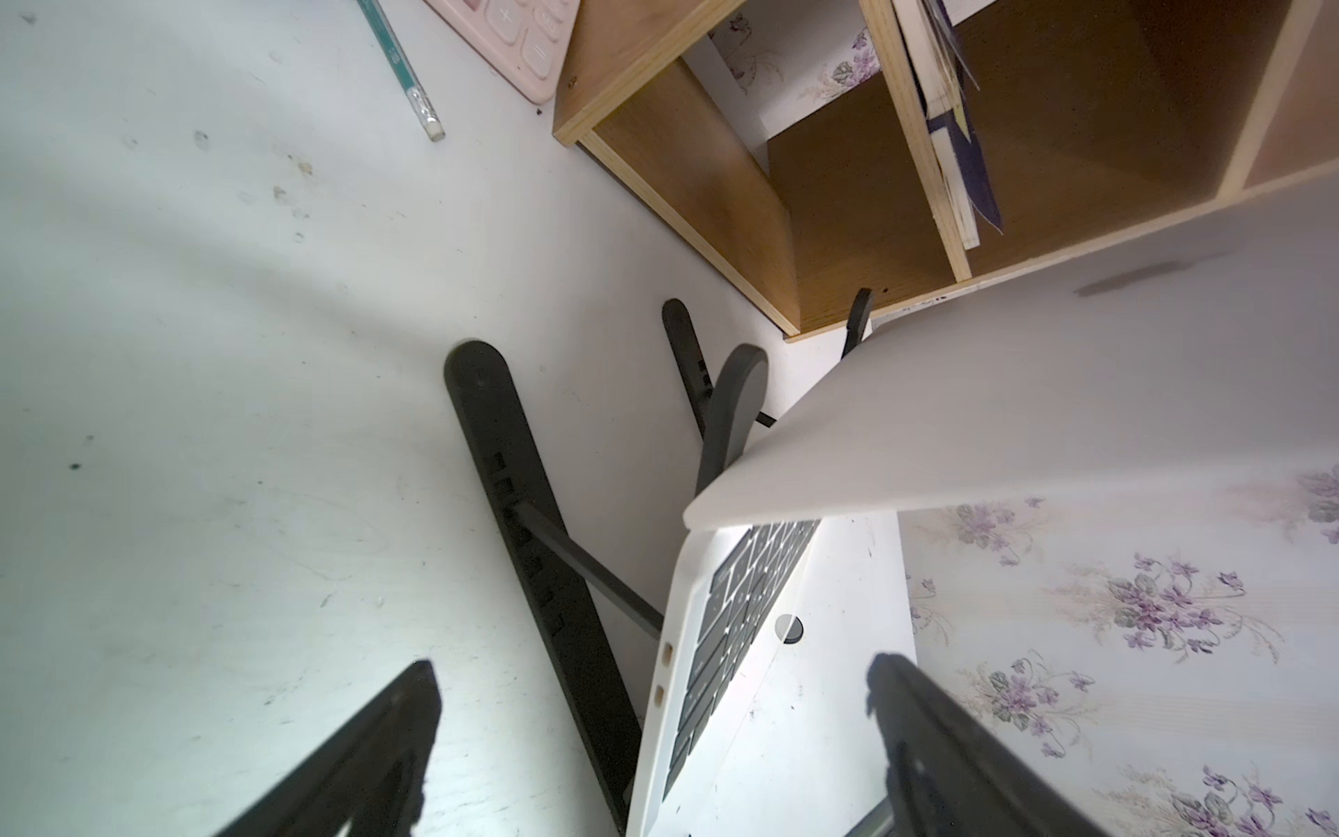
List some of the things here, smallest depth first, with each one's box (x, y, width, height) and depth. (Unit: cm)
white laptop: [628, 520, 191, 316], 15.1 cm
teal pencil: [358, 0, 87, 142], 20.2 cm
black laptop stand: [444, 289, 426, 544], 21.2 cm
wooden shelf: [861, 0, 110, 282], 22.3 cm
book: [893, 0, 110, 249], 24.3 cm
wooden shelf: [554, 0, 189, 145], 25.2 cm
wooden shelf: [582, 59, 219, 276], 34.3 cm
wooden shelf: [959, 0, 327, 275], 37.0 cm
wooden shelf: [768, 76, 187, 255], 50.2 cm

